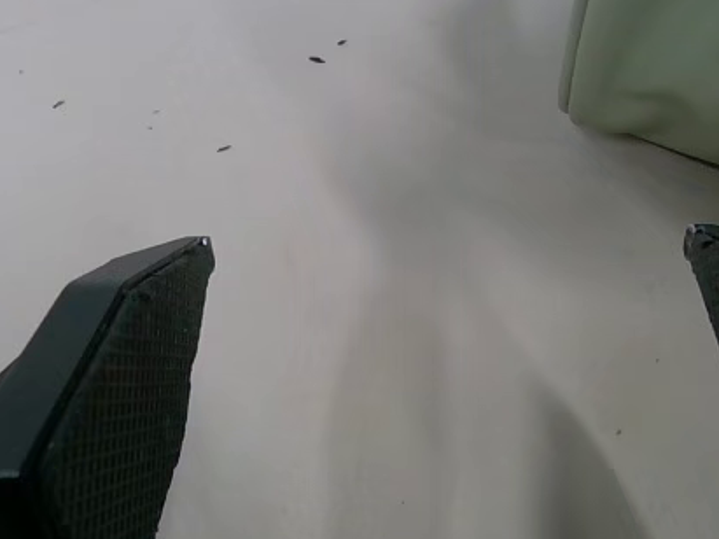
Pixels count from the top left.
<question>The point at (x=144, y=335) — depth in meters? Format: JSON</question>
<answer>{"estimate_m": 0.08}</answer>
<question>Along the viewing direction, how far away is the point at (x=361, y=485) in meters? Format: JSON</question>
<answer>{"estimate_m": 0.12}</answer>
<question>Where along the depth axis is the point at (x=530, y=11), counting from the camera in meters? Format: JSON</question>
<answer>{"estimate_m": 0.24}</answer>
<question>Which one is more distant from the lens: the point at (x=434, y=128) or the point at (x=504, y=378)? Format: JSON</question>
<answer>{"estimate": "point at (x=434, y=128)"}</answer>
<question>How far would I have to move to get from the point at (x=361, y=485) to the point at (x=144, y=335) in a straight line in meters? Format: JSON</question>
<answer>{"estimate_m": 0.06}</answer>
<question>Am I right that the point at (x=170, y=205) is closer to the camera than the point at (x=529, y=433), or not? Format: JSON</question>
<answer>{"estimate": false}</answer>
